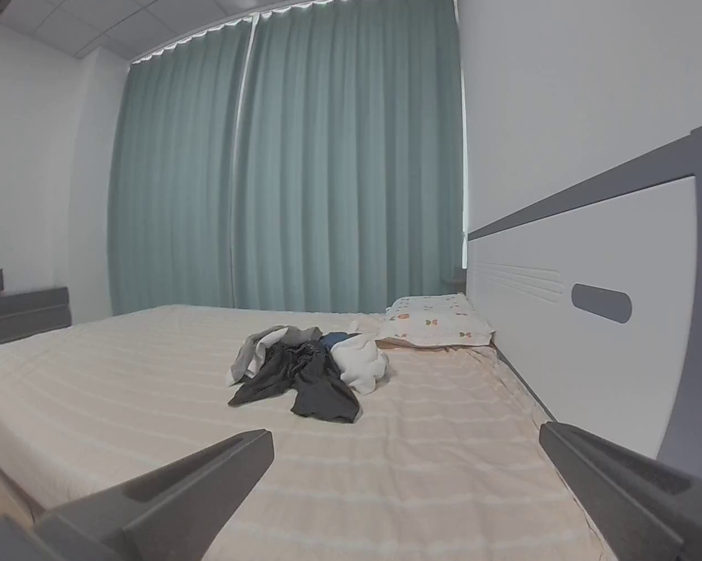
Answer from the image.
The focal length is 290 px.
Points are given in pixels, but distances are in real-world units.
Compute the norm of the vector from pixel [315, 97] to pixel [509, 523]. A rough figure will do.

243 cm.

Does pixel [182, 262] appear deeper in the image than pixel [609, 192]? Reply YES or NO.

YES.

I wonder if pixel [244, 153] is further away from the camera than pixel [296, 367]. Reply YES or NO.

YES.

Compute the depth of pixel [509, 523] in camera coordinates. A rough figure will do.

25 cm.

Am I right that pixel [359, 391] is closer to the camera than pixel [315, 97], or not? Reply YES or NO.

YES.

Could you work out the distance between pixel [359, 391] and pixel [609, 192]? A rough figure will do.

65 cm.

